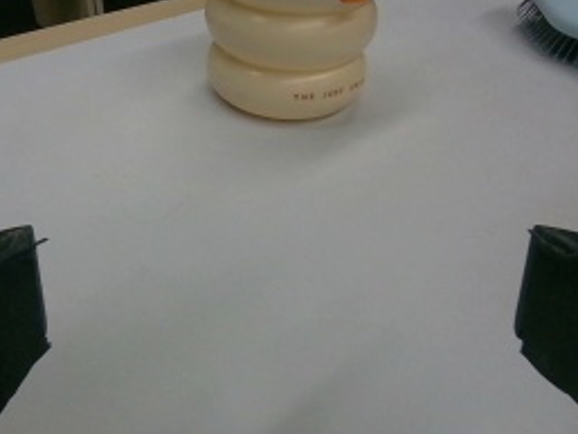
- What's the distance to the spot at pixel (349, 300) from the camera position?
- 20.6 cm.
- Now determine: the spot at pixel (273, 61) or the spot at pixel (131, 192), which is farther from the camera?
- The spot at pixel (273, 61).
- For this image, is the spot at pixel (264, 219) less than 32 cm away from the camera? Answer yes or no.
- Yes.
